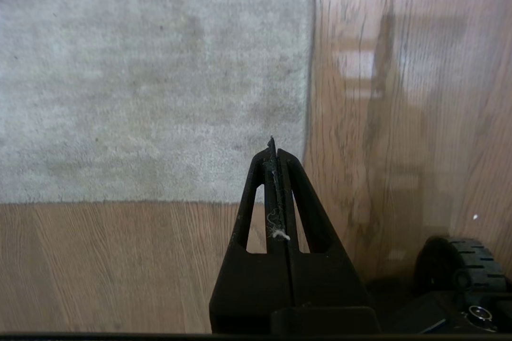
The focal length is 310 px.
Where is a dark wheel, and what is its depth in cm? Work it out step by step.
Position in the image: (457, 266)
Edges: (415, 265), (498, 264)
Size in the image = sqrt((498 - 415)^2 + (265 - 264)^2) = 83 px
Physical size: about 13.0 cm
Distance = focal length * physical size / size in the image = 310 * 13.0 / 83 = 48.6 cm
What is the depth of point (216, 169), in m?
0.494
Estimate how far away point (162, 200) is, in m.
0.523
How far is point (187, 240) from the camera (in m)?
0.565
